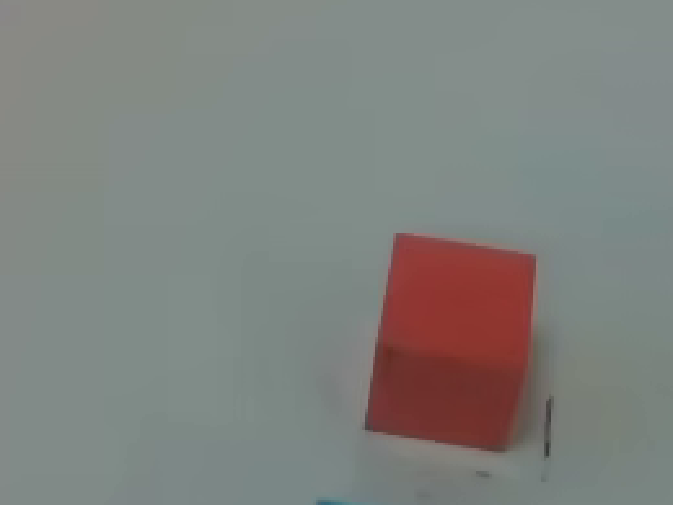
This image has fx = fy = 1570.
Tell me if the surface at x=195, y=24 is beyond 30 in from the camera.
No.

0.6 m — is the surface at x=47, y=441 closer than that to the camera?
Yes.

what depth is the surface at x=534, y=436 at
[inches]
Around 17.1 in.

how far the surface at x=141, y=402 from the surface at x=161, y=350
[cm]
Around 1.9 cm.

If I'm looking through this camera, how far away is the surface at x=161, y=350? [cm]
Around 44.3 cm.

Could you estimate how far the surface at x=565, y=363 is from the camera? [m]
Around 0.453 m.

